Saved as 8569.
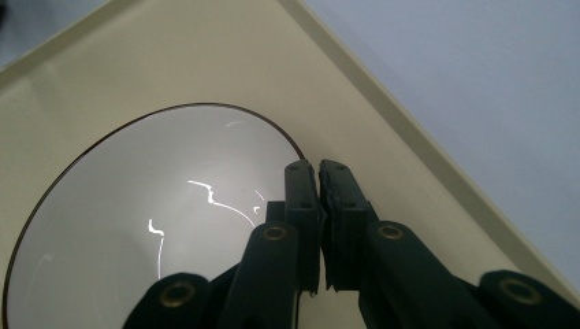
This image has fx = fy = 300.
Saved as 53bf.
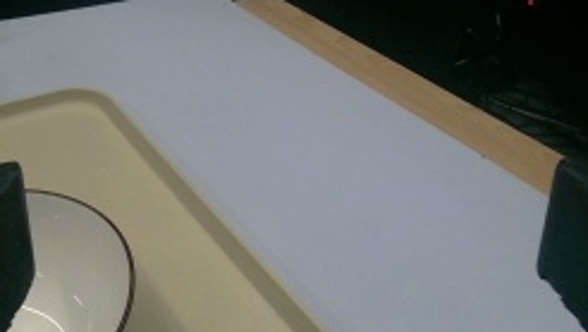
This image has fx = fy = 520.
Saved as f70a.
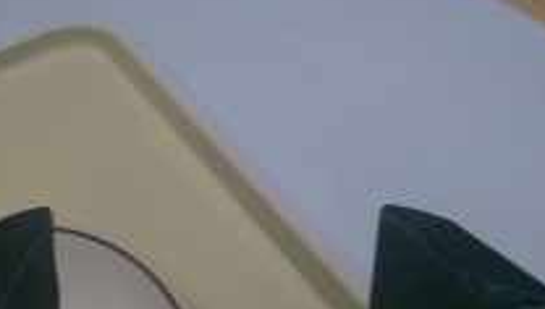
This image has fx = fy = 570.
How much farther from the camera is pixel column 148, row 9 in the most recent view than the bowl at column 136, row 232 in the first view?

22.3 cm

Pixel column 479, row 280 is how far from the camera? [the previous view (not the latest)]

Approximately 31.8 cm

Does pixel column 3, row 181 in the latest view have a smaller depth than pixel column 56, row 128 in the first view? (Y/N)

N

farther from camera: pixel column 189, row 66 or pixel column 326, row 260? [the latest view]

Pixel column 189, row 66

